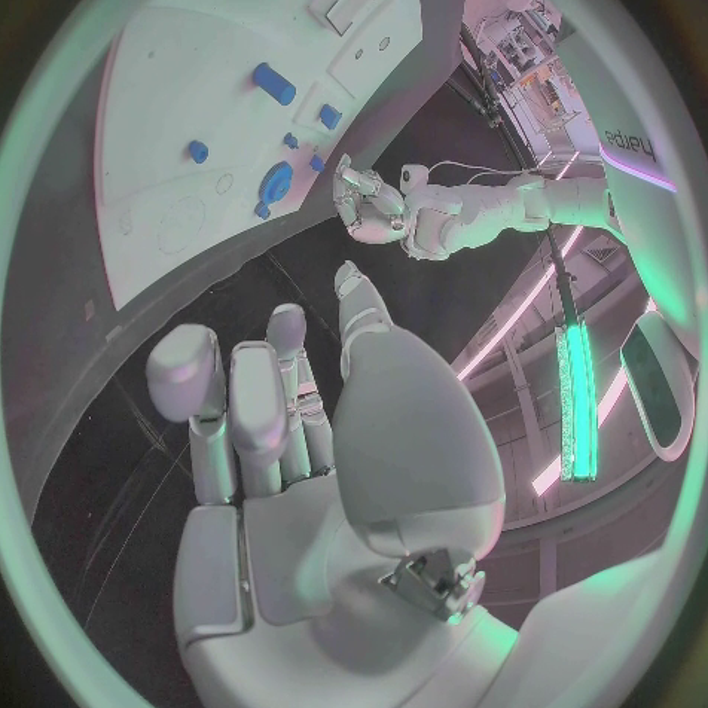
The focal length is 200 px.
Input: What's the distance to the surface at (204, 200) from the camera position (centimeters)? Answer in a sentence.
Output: The surface at (204, 200) has a depth from the camera of 15.7 centimeters.
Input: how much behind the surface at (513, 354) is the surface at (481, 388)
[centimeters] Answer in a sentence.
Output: The surface at (481, 388) is farther from the camera than the surface at (513, 354) by 33.2 centimeters.
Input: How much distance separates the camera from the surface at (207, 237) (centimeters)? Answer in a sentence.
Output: In this image, the depth of the surface at (207, 237) is roughly 20.5 centimeters.
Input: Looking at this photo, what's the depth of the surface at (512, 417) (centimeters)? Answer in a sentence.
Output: As far as I can tell, the surface at (512, 417) is 204.8 centimeters from the camera.
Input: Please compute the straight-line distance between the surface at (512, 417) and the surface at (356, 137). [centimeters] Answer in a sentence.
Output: The 3D distance between the surface at (512, 417) and the surface at (356, 137) comes to 283.3 centimeters.
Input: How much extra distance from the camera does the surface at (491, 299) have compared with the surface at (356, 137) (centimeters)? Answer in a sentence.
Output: From the viewpoint, the surface at (491, 299) is farther than the surface at (356, 137) by approximately 76.0 centimeters.
